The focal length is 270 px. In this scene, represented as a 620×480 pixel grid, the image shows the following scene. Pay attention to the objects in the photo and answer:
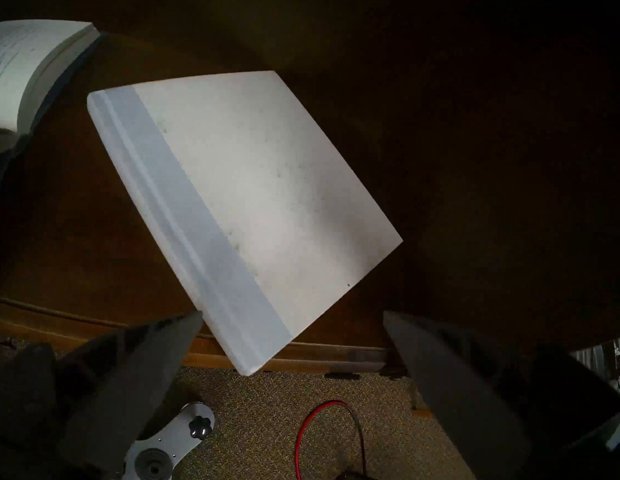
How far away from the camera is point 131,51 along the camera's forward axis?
226 mm

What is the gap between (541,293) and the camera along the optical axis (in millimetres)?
154

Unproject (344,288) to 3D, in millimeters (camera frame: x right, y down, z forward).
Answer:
(28, 39, 215)

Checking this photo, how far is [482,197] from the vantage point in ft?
0.691

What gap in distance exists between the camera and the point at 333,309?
0.225 metres

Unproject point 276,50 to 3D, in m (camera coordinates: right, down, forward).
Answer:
(-0.034, -0.201, 0.265)

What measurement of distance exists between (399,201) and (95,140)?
0.295 meters

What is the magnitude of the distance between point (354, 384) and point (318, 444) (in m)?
0.264

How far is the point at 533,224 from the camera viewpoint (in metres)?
0.169

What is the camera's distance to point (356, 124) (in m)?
0.349

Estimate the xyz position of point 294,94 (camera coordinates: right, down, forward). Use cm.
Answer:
(-1.6, -16.1, 28.6)

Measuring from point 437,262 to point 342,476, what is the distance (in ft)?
3.398

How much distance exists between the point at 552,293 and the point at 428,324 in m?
0.123

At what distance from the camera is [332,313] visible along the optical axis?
22.3cm

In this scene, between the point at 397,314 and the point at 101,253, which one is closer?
the point at 397,314

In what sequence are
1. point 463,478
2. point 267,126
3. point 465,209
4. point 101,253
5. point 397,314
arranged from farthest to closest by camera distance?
point 463,478
point 267,126
point 465,209
point 101,253
point 397,314

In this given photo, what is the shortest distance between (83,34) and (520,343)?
421mm

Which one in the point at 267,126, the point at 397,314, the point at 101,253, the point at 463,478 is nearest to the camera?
the point at 397,314

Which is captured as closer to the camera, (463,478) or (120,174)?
(120,174)

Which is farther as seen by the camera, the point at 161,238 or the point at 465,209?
the point at 465,209

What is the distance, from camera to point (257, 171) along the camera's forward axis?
21.8 centimetres

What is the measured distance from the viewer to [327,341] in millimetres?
212

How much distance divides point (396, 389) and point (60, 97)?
1.347 meters
